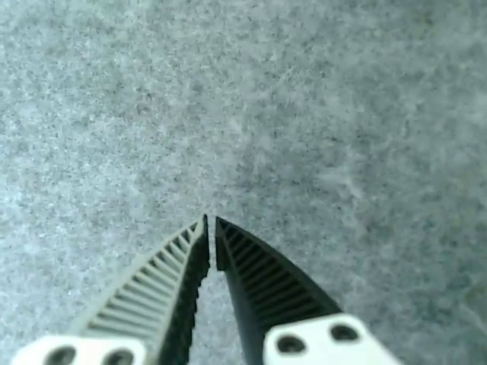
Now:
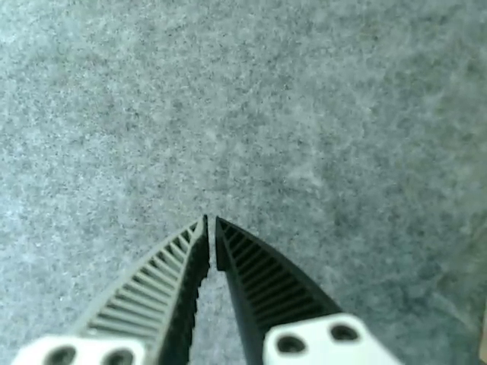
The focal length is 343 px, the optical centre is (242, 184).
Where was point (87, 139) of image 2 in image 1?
[91, 121]
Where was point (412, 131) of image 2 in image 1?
[459, 133]
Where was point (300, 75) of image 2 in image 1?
[340, 62]
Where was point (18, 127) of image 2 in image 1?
[10, 101]
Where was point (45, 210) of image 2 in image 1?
[47, 198]
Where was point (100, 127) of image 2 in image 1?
[107, 107]
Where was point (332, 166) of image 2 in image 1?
[367, 167]
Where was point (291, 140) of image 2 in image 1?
[324, 136]
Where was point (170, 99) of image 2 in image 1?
[189, 81]
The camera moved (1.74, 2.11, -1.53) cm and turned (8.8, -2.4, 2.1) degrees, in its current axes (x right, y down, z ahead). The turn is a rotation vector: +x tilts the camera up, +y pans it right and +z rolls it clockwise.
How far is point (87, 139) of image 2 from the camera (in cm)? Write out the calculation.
Same point in image 1: (91, 121)
Lens distortion: small
Without the rotation = (91, 121) rotated by (-8.8, 2.4, -2.1) degrees = (109, 180)
Parallax in y = 180 - 139 = 41 px
Pixels from centre = 180 - 184 = -4 px
Depth = (focal length * move down - pixels from centre * move ahead) / parallax = (343 * 2.11 - (-4) * (-1.53)) / 41 = (723.73 - 6.12) / 41 = 717.61 / 41 = 17.5 cm
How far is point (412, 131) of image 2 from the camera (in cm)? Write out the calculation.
Same point in image 1: (459, 133)
Lens distortion: small
Without the rotation = (459, 133) rotated by (-8.8, 2.4, -2.1) degrees = (476, 177)
Parallax in x = 476 - 412 = 64 px
Pixels from centre = 476 - 242 = 234 px
Depth = (focal length * move right - pixels from centre * move ahead) / parallax = (343 * 1.74 - 234 * (-1.53)) / 64 = (596.82 - (-358.02)) / 64 = 954.84 / 64 = 14.9 cm
